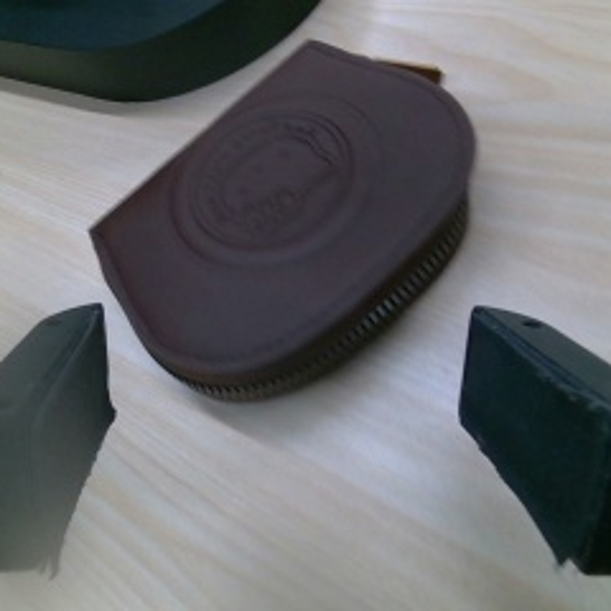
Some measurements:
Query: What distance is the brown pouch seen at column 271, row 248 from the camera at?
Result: 14.8 cm
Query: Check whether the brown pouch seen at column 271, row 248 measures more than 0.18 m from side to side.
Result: nope
